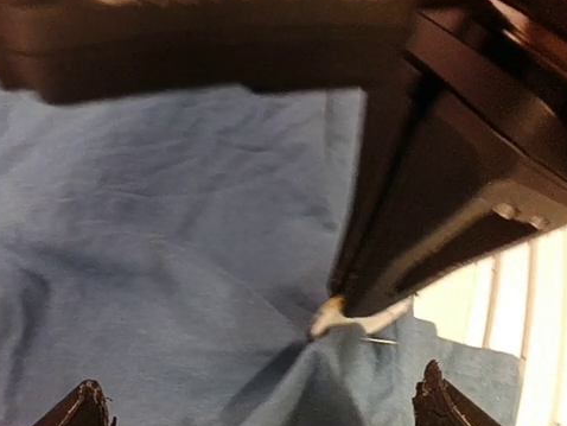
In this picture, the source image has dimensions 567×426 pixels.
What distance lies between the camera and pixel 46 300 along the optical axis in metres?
0.197

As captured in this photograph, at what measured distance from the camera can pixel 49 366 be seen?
0.585 ft

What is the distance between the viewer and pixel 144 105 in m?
0.285

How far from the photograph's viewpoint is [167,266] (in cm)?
22.0

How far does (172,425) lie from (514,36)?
0.189 metres

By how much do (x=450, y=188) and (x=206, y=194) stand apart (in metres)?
0.188

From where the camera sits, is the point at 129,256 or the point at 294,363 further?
the point at 129,256

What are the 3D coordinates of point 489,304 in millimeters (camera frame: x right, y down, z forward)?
(128, 57, 236)

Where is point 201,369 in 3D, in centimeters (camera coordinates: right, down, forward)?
(-3.8, 7.5, 18.9)

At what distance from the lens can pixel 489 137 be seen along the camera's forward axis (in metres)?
0.068

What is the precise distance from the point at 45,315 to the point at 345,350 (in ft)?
0.509

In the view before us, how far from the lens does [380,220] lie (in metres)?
0.105

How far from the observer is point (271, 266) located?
0.744ft

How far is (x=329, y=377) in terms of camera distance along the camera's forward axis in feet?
0.605

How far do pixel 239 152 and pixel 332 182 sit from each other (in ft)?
0.209

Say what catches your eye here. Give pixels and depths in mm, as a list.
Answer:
- small white-and-yellow brooch (341, 319): 135 mm

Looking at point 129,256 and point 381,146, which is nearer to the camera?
point 381,146
